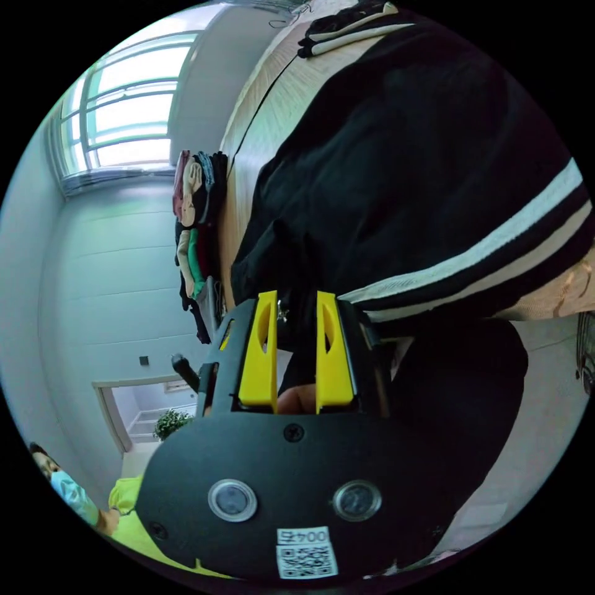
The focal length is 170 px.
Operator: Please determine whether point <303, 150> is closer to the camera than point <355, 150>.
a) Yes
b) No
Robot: b)
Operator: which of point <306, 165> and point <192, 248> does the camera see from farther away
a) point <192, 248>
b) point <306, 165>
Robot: a)
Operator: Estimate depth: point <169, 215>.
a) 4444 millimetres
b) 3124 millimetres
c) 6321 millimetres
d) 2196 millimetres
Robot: d)
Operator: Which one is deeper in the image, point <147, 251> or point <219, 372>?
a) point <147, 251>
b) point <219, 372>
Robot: a)
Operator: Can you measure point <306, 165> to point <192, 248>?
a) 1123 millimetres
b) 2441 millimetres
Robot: a)
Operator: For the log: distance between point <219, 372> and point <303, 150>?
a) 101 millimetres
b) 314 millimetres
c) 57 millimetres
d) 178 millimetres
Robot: b)
